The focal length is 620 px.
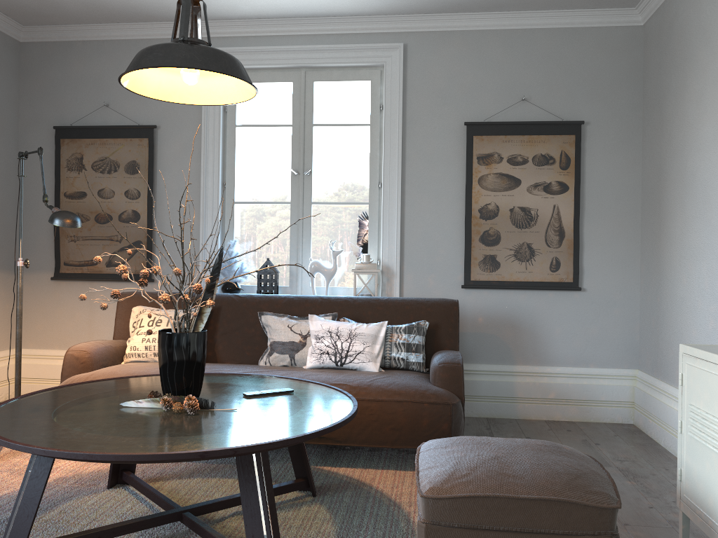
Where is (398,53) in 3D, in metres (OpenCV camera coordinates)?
(0.27, -1.47, 4.31)

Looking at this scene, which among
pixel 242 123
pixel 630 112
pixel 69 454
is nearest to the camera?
pixel 69 454

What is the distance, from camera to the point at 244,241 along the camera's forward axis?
4.50m

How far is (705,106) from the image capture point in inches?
126

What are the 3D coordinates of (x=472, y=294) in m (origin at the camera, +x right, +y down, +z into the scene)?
(0.78, 0.20, 4.27)

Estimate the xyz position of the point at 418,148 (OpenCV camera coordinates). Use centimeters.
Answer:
(42, -81, 432)

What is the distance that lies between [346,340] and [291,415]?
128 cm

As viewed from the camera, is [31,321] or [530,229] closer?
[530,229]

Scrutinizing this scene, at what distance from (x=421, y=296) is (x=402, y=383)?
1289mm

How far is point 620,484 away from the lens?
2934 millimetres

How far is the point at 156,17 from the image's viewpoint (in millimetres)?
4362

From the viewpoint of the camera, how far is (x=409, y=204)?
4.32 meters

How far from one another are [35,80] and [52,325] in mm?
1831

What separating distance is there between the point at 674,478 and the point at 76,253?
4084 mm

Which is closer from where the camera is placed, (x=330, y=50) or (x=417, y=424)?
(x=417, y=424)

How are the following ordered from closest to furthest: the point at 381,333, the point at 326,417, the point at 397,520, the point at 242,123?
the point at 326,417
the point at 397,520
the point at 381,333
the point at 242,123

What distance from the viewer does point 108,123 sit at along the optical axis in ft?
15.0

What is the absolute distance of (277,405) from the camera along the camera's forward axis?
2297 mm

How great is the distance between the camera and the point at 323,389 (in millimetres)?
2614

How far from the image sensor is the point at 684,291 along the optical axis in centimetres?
341

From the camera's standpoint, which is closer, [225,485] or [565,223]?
[225,485]

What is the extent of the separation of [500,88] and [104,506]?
3.44m

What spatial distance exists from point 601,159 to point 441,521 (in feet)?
10.4
